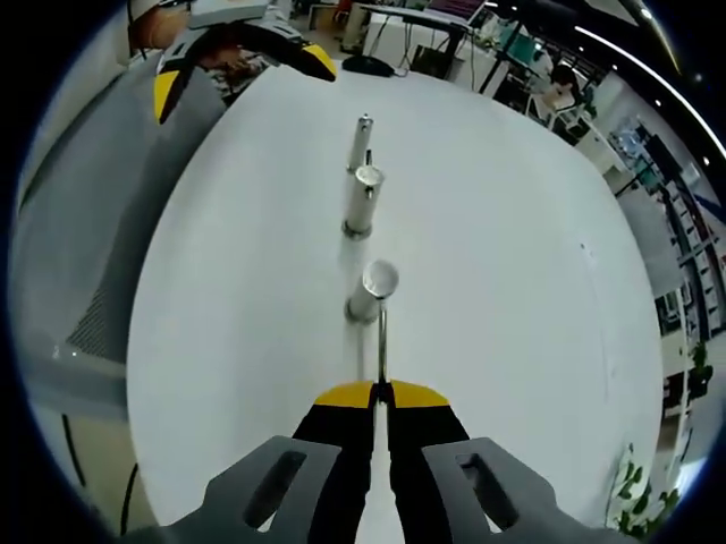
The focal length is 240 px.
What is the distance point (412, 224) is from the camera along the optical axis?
0.721 ft

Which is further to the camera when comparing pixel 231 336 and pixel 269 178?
pixel 269 178

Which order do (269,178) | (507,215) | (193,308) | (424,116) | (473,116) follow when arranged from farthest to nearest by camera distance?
(473,116), (424,116), (507,215), (269,178), (193,308)

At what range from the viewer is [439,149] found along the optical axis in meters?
0.28

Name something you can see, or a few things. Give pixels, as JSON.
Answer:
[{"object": "cotter pin", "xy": [382, 341]}]

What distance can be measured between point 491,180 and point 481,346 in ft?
0.74

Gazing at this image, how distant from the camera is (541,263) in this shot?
0.804 ft

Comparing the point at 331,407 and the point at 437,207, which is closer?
the point at 331,407

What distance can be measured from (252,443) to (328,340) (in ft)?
0.32

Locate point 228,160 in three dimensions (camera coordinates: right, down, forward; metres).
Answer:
(-0.164, -0.130, 0.209)

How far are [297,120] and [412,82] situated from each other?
1.022ft

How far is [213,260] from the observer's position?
166 mm

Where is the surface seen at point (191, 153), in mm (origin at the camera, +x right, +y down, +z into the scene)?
(-239, -160, 213)

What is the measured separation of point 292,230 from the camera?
192mm

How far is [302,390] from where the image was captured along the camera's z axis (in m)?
0.15

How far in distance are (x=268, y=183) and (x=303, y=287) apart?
0.12 m

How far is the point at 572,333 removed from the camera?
217 mm

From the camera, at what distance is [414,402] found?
0.274 ft
